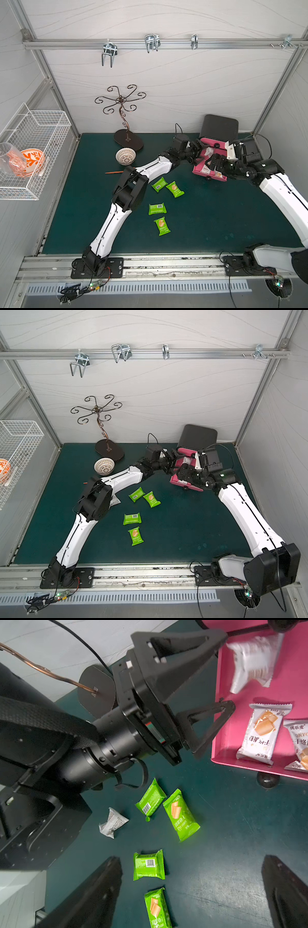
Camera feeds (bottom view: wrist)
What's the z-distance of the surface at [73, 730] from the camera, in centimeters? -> 14.9 cm
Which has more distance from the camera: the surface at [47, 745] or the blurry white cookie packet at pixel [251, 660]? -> The blurry white cookie packet at pixel [251, 660]
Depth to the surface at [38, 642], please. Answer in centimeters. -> 52.8 cm
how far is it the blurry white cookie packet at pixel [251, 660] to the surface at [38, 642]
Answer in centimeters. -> 58.2 cm
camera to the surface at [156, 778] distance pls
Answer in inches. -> 16.2 in
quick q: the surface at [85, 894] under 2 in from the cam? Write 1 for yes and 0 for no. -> 0
